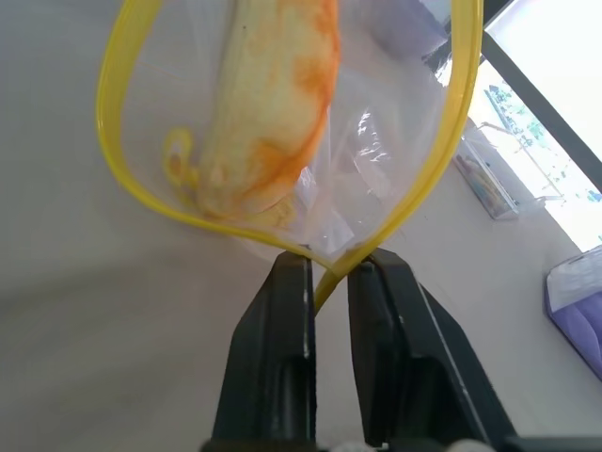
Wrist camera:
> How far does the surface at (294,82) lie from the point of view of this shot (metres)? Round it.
around 0.09 m
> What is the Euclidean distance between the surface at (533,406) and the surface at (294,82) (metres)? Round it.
around 0.25 m
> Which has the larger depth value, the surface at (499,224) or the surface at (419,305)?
the surface at (499,224)
